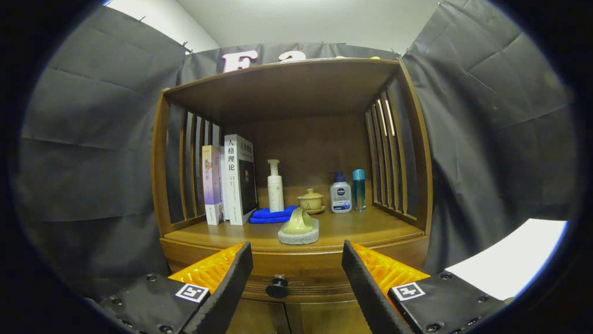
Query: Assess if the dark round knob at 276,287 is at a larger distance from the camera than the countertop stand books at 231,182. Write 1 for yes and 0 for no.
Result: 0
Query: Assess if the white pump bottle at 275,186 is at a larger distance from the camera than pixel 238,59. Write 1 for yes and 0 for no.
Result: 0
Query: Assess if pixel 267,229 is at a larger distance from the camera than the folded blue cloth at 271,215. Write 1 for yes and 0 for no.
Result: 0
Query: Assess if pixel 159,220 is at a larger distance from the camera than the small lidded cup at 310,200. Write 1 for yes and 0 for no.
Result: 0
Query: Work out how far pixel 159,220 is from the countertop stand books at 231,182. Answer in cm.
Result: Roughly 21.8 cm.
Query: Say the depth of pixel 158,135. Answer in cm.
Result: Roughly 34.0 cm.
